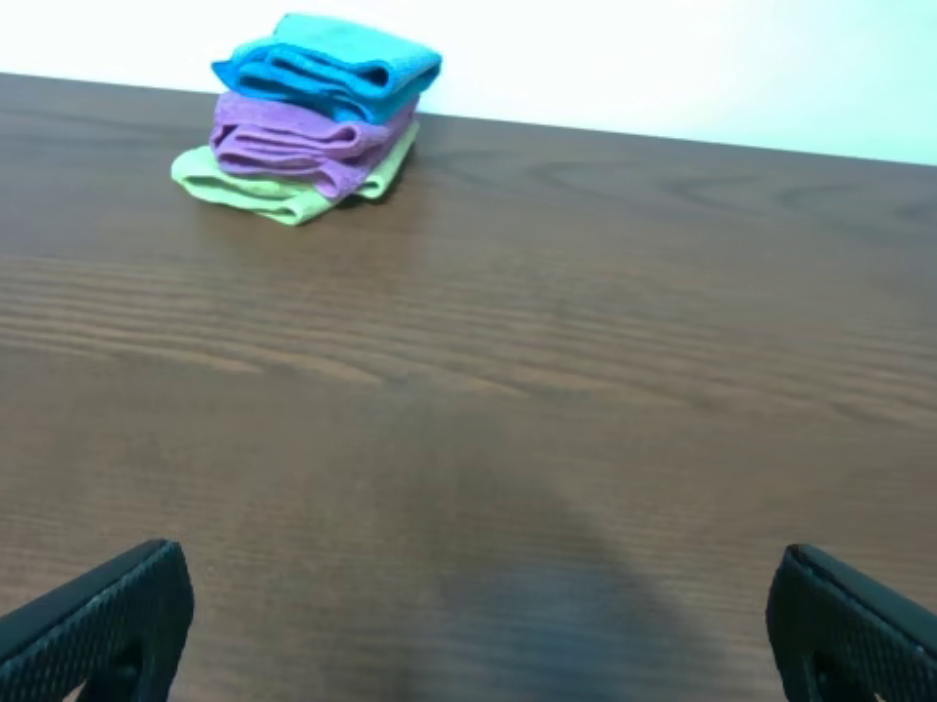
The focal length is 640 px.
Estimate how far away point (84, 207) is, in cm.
41.7
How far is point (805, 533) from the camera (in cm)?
28.0
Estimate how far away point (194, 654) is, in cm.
21.8
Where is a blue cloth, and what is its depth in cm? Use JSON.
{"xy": [334, 67], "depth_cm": 40.0}
